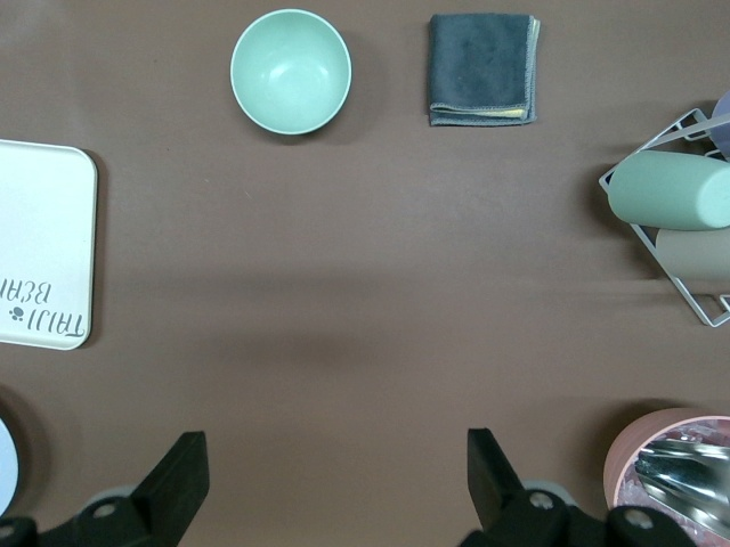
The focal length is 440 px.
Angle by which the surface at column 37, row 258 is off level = 0 deg
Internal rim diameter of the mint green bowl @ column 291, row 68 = 12.5 centimetres
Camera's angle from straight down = 7 deg
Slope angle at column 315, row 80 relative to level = 8 deg
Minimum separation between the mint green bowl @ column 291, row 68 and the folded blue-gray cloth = 9.0 centimetres
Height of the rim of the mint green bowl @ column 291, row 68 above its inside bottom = 4.1 centimetres
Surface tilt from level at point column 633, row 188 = 73 deg
